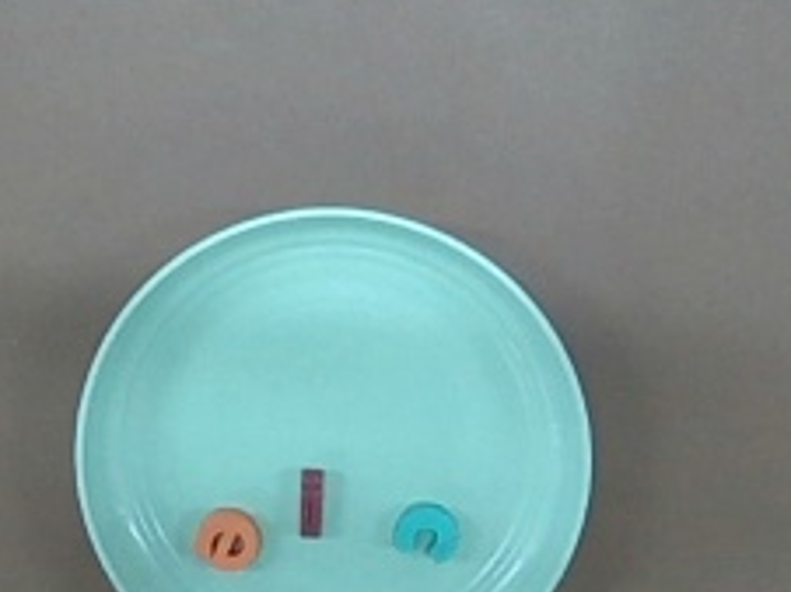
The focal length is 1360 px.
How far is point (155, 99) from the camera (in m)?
0.519
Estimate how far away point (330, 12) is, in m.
0.510
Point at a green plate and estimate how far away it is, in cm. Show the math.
Location: (348, 345)
Edge pixels: (78, 457), (589, 457)
Apparent span = 589 - 78 = 511 px
True span ~ 19.6 cm
Depth = focal length * true span / apparent span = 1360 * 19.6 / 511 = 52.2 cm
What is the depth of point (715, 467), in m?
0.538
